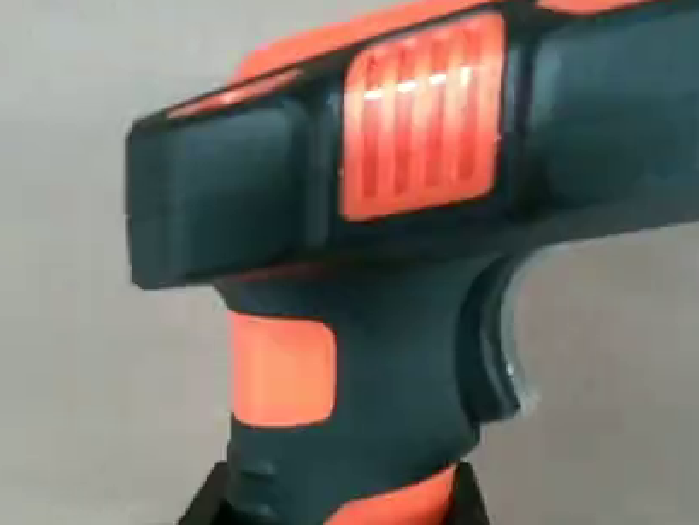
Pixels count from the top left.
- Quick one: pixel x=400, y=512 nearer the lens than pixel x=159, y=371?
1. No
2. Yes
- 2.
- If you stretched a string from pixel x=159, y=371 straight to pixel x=250, y=112, how long would it be?
1. 258 mm
2. 506 mm
3. 131 mm
4. 67 mm
- 1.
- In this picture, how far from the camera is pixel x=607, y=93?
1. 80 mm
2. 133 mm
- 1.
